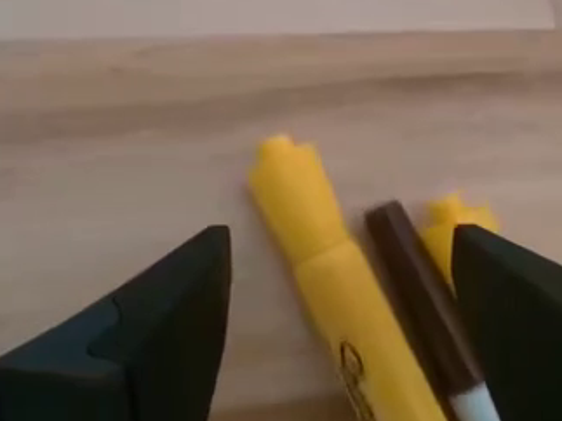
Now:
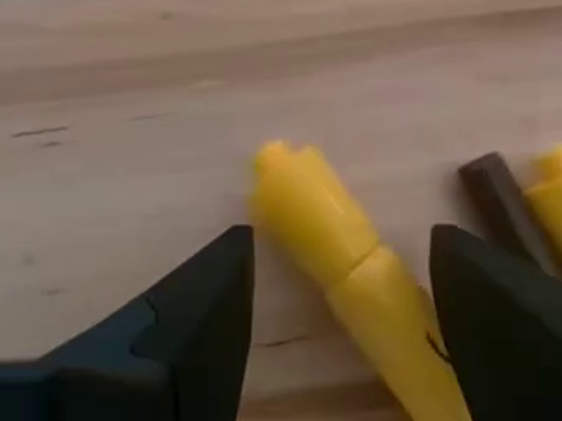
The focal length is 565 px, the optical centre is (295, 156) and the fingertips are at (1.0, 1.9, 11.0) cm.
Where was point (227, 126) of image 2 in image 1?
[166, 170]
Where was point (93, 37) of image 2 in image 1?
[45, 87]
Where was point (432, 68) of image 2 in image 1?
[345, 125]
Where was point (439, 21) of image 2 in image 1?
[353, 83]
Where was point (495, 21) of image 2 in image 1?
[400, 85]
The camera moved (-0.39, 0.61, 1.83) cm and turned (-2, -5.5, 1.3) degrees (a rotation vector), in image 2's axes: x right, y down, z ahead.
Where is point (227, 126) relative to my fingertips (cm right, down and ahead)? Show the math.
Match in image 1: (166, 170)
Lens distortion: small
Corrected for the turn = (166, 170) rotated by (2, 5.5, -1.3) degrees = (222, 152)
Disparity in y = 152 − 126 = 26 px
Pixels from centre = 152 − 156 = -4 px
Depth = (focal length × move down − pixels from centre × move ahead) / disparity = (565 × 0.61 − (-4) × 1.83) / 26 = (344.65 − (-7.32)) / 26 = 351.97 / 26 = 13.5 cm
Right of the camera = (x − centre x) × depth / focal length = (227 − 295) × 13.5 / 565 = -1.6 cm
Down from the camera = (y − centre y) × depth / focal length = (126 − 156) × 13.5 / 565 = -0.7 cm
From the fingertips = (right, down, depth) − fingertips = (-1.6, -0.7, 13.5) − (1.0, 1.9, 11.0) = (-2.6, -2.6, 2.5) cm
Between the fingers? no
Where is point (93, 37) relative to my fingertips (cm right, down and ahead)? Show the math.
Match in image 1: (45, 87)
Lens distortion: small
Corrected for the turn = (45, 87) rotated by (2, 5.5, -1.3) degrees = (105, 75)
Disparity in y = 75 − 37 = 38 px
Pixels from centre = 75 − 156 = -81 px
Depth = (focal length × move down − pixels from centre × move ahead) / disparity = (565 × 0.61 − (-81) × 1.83) / 38 = (344.65 − (-148.23)) / 38 = 492.88 / 38 = 13.0 cm
Right of the camera = (x − centre x) × depth / focal length = (93 − 295) × 13.0 / 565 = -4.6 cm
Down from the camera = (y − centre y) × depth / focal length = (37 − 156) × 13.0 / 565 = -2.7 cm
From the fingertips = (right, down, depth) − fingertips = (-4.6, -2.7, 13.0) − (1.0, 1.9, 11.0) = (-5.6, -4.6, 2.0) cm
Between the fingers? no
